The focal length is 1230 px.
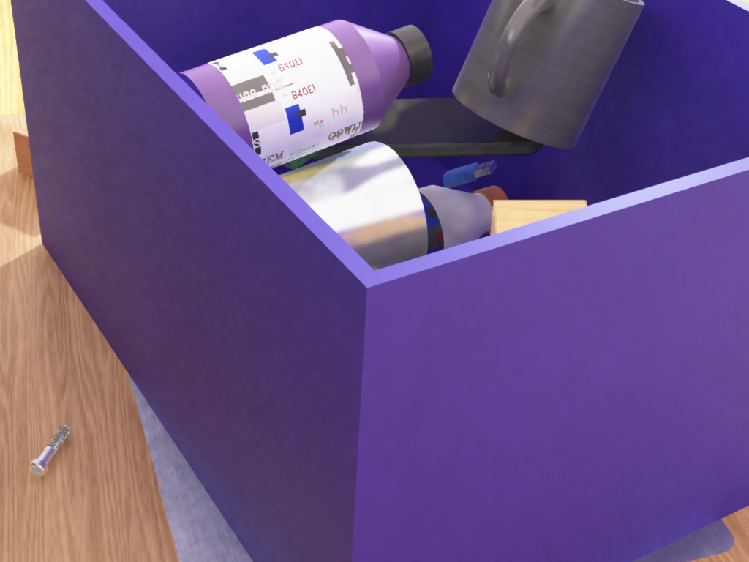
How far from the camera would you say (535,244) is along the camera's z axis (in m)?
0.438

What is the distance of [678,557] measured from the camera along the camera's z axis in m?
0.609

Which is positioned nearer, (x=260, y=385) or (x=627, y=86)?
(x=260, y=385)

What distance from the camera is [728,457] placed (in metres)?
0.601

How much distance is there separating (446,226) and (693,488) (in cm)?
24.2

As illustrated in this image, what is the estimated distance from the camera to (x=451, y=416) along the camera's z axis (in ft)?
1.529

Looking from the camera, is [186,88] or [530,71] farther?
[530,71]

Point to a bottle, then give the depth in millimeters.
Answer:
(312,86), 590 millimeters

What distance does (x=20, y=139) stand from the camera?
85.7 cm

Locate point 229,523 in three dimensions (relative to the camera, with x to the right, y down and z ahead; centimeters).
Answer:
(-7.2, 12.1, 61.0)

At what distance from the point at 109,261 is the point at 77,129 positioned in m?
0.074

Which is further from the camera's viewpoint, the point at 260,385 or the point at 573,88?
the point at 573,88

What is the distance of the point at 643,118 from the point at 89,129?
31.0 centimetres

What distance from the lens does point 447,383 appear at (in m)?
0.454

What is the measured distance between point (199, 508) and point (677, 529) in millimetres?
240

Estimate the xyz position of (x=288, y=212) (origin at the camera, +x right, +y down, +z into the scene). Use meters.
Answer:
(-0.031, -0.025, 0.444)

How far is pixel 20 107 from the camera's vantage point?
2.676m

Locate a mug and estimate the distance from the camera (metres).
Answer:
[544, 64], 0.625 metres

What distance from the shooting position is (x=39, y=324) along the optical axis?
73.6 centimetres
